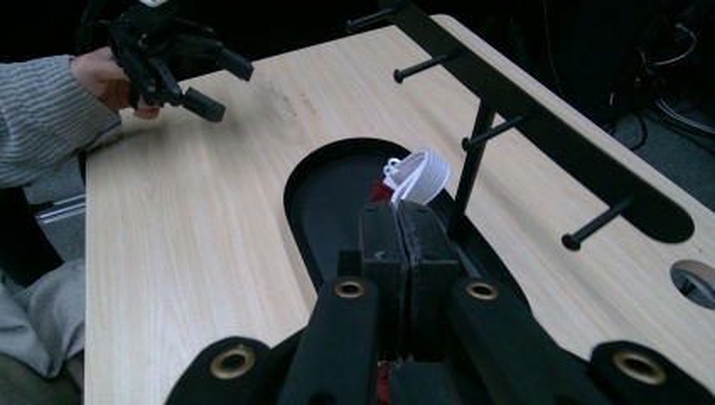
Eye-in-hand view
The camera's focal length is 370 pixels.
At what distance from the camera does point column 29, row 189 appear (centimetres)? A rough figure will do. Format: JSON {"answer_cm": 135}
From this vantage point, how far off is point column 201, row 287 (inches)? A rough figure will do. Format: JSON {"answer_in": 14}
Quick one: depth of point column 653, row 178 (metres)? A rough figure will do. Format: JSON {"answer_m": 0.40}
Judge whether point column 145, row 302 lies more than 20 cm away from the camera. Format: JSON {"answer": true}
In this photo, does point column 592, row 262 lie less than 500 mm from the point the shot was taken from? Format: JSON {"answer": true}
